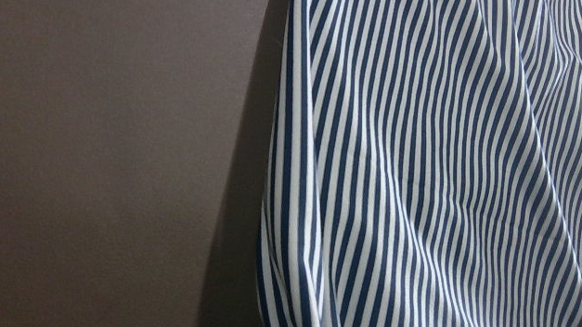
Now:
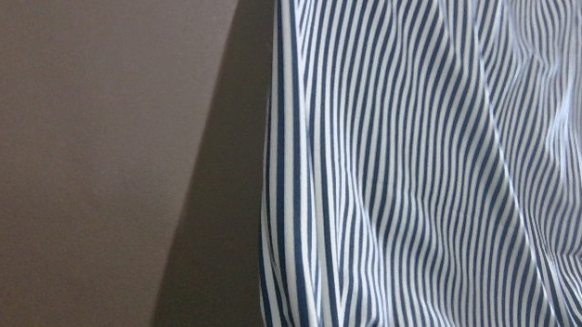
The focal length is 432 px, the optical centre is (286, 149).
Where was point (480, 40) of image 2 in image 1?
[520, 39]
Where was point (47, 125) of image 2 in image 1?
[74, 128]
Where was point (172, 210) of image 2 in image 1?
[204, 219]
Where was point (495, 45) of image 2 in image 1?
[535, 46]
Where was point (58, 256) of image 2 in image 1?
[84, 270]
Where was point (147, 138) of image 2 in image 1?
[178, 142]
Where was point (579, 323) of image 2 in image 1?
out of view
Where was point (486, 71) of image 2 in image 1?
[527, 71]
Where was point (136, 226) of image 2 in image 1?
[167, 237]
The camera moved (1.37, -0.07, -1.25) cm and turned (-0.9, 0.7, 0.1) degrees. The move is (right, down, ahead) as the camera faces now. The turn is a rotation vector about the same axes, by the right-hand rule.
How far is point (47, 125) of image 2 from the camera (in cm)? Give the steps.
In image 1: (74, 128)
Lens distortion: small
Without the rotation = (74, 128) rotated by (0.9, -0.7, -0.1) degrees = (67, 121)
Disparity in x = 67 − 47 = 20 px
Pixels from centre = 67 − 286 = -219 px
Depth = (focal length × move right − pixels from centre × move ahead) ÷ disparity = (432 × 1.37 − (-219) × (-1.25)) ÷ 20 = (591.84 − 273.75) ÷ 20 = 318.09 ÷ 20 = 15.9 cm
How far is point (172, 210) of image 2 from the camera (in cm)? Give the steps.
In image 1: (204, 219)
Lens distortion: small
Without the rotation = (204, 219) rotated by (0.9, -0.7, -0.1) degrees = (199, 212)
Disparity in x = 199 − 172 = 27 px
Pixels from centre = 199 − 286 = -87 px
Depth = (focal length × move right − pixels from centre × move ahead) ÷ disparity = (432 × 1.37 − (-87) × (-1.25)) ÷ 27 = (591.84 − 108.75) ÷ 27 = 483.09 ÷ 27 = 17.9 cm
